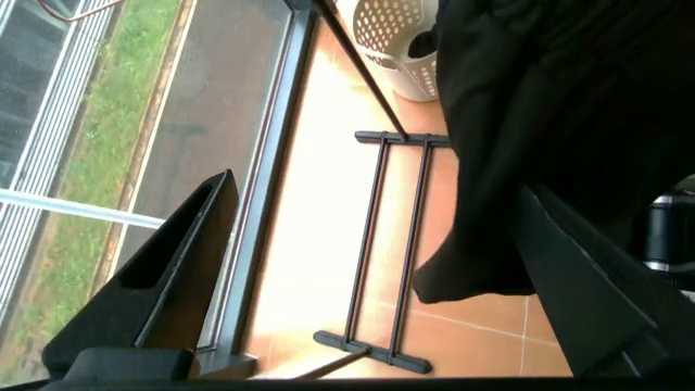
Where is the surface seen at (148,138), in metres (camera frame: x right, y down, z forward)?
(-0.562, -0.161, 1.000)

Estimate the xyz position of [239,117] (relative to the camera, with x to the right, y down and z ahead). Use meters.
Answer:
(-0.399, -0.291, 1.330)

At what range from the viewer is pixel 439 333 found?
1076 millimetres

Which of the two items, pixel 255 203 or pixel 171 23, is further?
pixel 255 203

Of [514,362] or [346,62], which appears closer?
[514,362]

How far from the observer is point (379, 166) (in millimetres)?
1265

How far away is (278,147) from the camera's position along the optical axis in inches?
55.48

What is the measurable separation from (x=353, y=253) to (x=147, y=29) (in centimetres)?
91.6

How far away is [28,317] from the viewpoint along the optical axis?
0.781 m

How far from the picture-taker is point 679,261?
29.01 inches

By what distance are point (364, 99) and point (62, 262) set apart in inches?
41.92

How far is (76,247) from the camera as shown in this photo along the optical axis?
33.82 inches

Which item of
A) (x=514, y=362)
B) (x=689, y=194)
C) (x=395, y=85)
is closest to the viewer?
(x=689, y=194)

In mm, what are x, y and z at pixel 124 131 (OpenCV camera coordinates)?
(-588, -168, 933)

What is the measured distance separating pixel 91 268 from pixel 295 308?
2.113 ft

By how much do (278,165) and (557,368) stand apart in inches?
44.59

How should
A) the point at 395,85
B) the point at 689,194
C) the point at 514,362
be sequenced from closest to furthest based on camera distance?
the point at 689,194
the point at 514,362
the point at 395,85

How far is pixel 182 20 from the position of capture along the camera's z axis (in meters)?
1.056

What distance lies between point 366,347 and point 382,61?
881mm

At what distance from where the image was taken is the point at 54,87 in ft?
2.649

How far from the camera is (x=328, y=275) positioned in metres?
1.255

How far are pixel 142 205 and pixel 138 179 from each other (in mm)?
76
